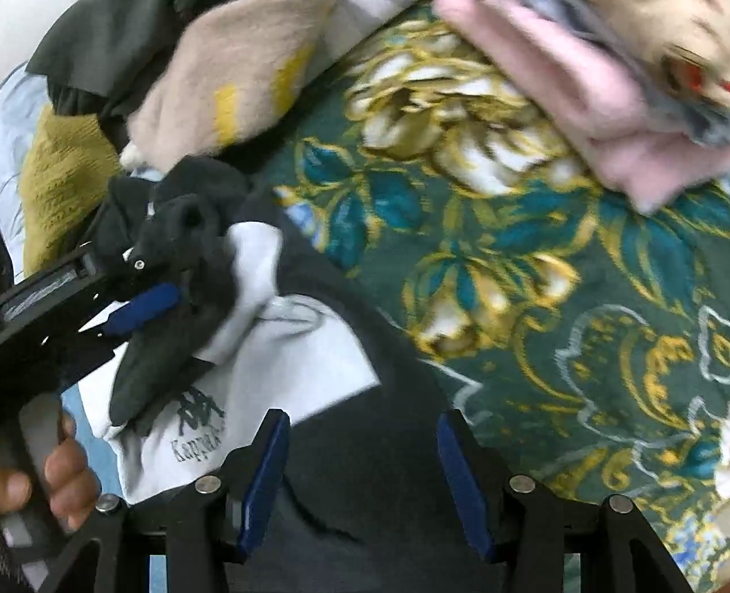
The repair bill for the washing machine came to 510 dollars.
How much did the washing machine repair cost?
The washing machine repair cost 510 dollars.

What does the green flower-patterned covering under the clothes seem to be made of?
Soft woven fabric

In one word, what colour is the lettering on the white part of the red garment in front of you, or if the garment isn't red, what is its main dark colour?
Black

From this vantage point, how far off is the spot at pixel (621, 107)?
11.0 cm

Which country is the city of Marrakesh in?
Marrakesh is in Morocco.

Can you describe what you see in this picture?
A gripper with dark fingers is held over a black and white garment on a green flower-patterned cover, with other clothes piled nearby and a person's fingers visible at the left.

